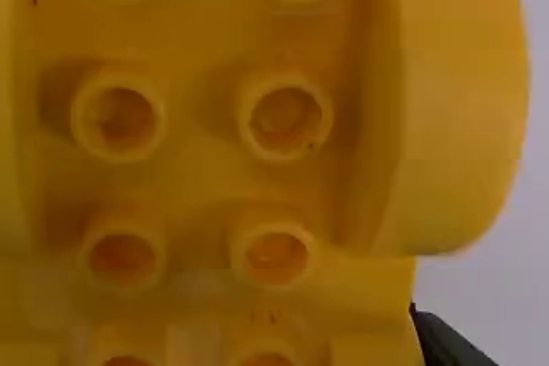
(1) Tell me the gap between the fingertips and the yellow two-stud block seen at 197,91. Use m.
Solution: 0.044
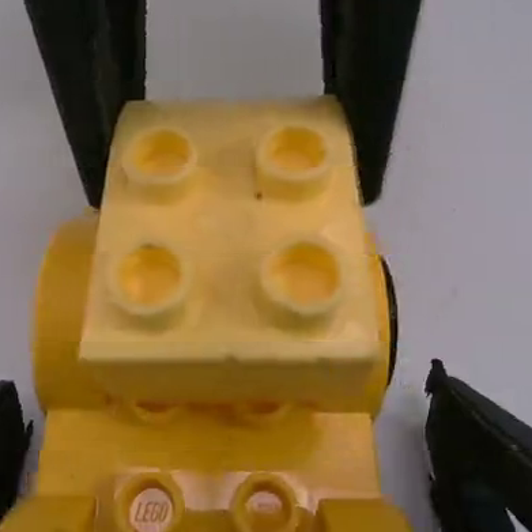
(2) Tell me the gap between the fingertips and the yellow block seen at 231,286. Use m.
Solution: 0.042
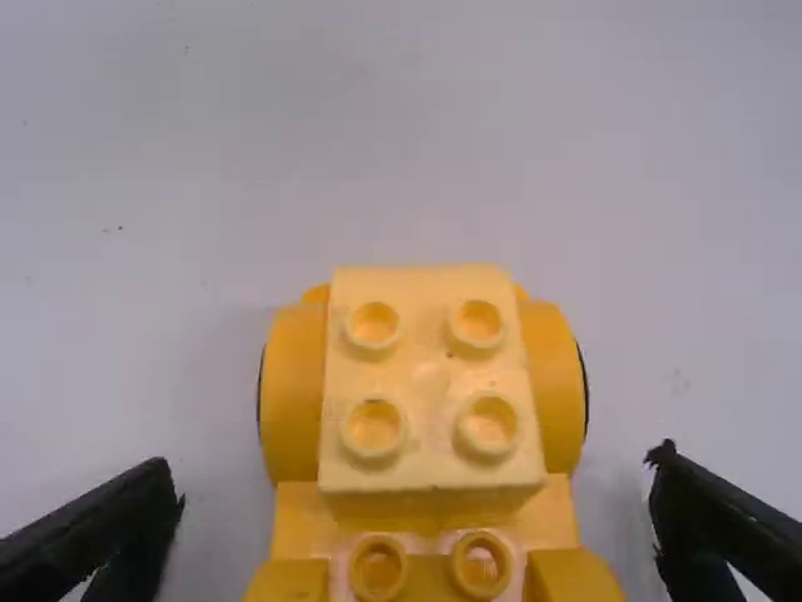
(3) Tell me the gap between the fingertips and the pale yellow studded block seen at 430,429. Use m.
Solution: 0.028
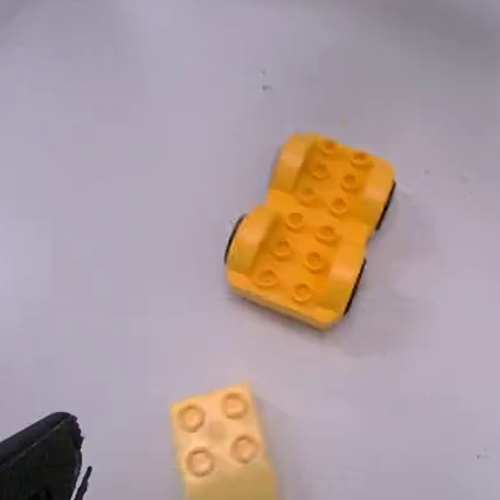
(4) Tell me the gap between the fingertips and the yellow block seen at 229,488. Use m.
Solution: 0.093
